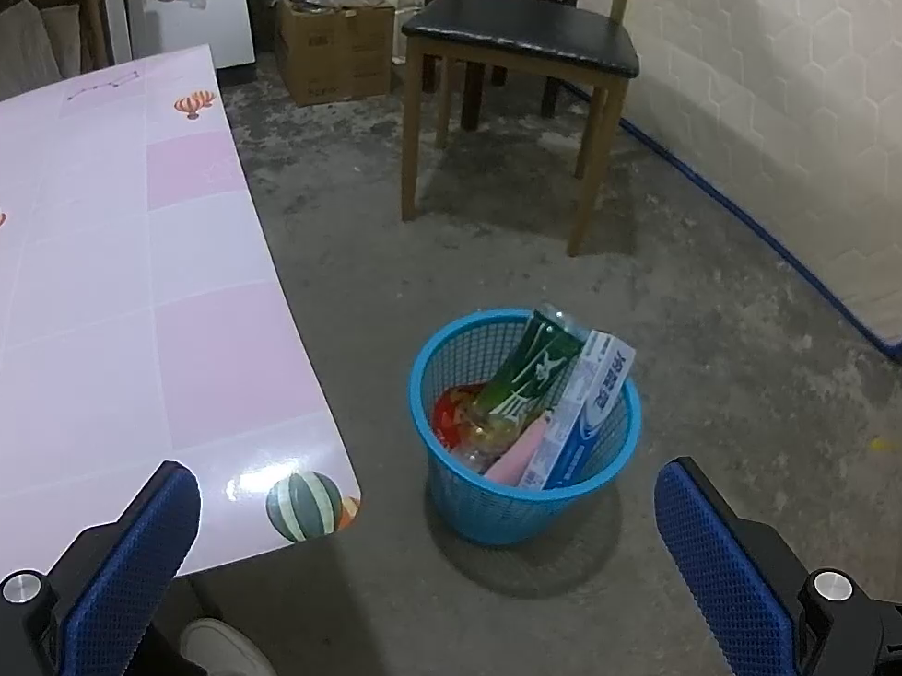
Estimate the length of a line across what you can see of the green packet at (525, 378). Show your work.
Physical size ≈ 13.5 cm
Edges: (497, 422), (565, 319)
Size in pixels = √((565 − 497)² + (422 − 319)²) = 123 px
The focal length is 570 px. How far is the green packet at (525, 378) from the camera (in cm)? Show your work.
Depth = focal length × physical size ÷ size in pixels = 570 × 13.5 ÷ 123 = 62.6 cm
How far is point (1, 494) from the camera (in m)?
0.189
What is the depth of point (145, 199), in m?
0.351
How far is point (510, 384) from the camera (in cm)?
61.0
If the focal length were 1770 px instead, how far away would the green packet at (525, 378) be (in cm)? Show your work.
Depth = focal length × physical size ÷ size in pixels = 1770 × 13.5 ÷ 123 = 194.3 cm
